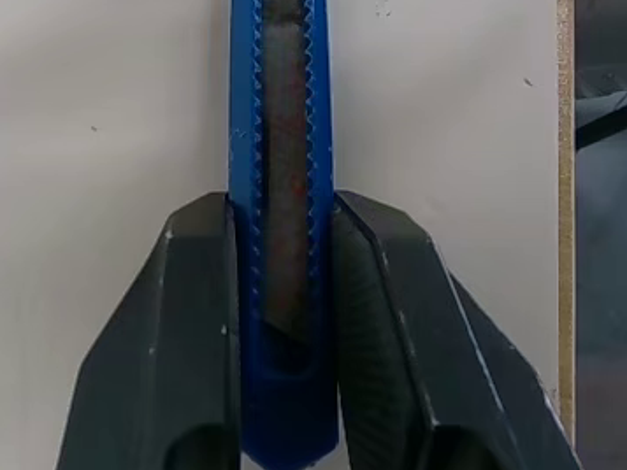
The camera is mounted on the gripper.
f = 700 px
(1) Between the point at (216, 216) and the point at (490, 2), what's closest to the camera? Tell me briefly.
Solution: The point at (216, 216), I think.
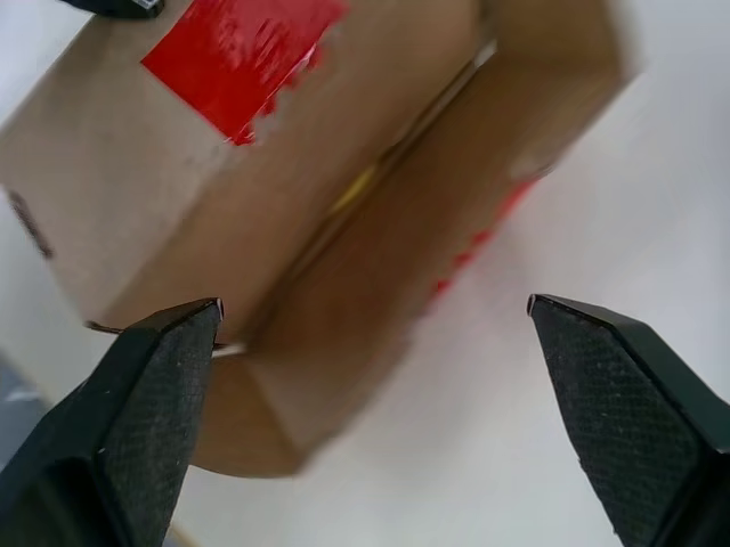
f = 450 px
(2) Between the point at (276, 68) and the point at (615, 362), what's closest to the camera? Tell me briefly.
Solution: The point at (615, 362), I think.
